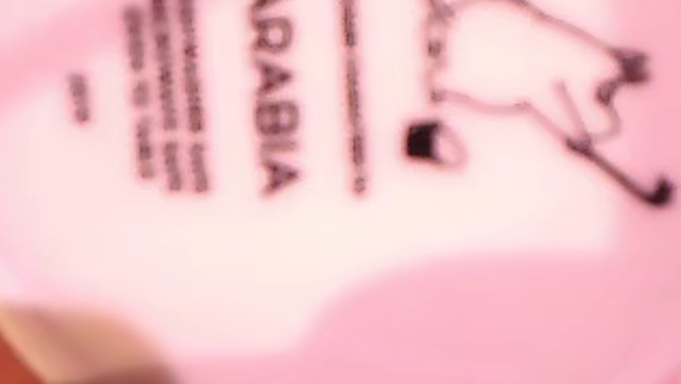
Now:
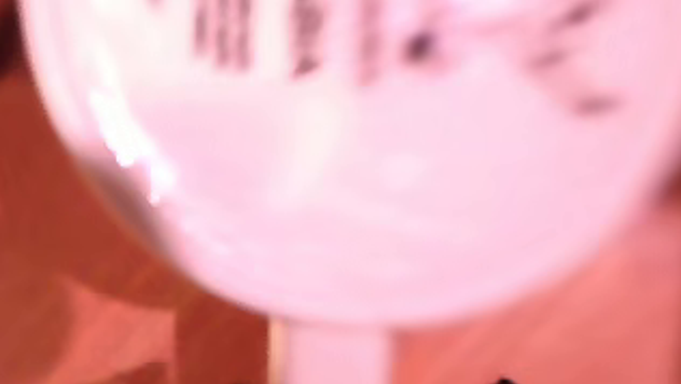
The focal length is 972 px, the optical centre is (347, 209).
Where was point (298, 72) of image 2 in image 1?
moved
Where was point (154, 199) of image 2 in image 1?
moved
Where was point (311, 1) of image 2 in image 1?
moved
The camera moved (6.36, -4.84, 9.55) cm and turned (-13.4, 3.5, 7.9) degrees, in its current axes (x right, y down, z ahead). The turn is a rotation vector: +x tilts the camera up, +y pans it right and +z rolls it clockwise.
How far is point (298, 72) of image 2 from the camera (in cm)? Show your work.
Same point in image 1: it moved, so can't triangulate
Depth ≈ 9.7 cm
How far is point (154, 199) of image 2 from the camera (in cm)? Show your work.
Same point in image 1: it moved, so can't triangulate
Depth ≈ 9.5 cm
